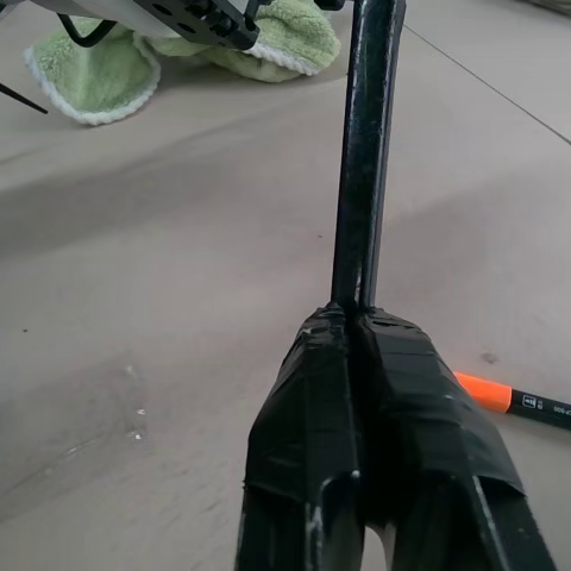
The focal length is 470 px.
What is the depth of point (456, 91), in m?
0.37
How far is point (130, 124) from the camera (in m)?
0.36
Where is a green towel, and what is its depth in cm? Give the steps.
Location: (99, 83)
Endpoints: (39, 82), (338, 41)
Apparent size = √((338 - 39)² + (82 - 41)²) = 302 px
Physical size ≈ 23.6 cm
Depth = focal length · physical size / apparent size = 470 · 23.6 / 302 = 36.7 cm
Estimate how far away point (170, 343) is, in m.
0.24
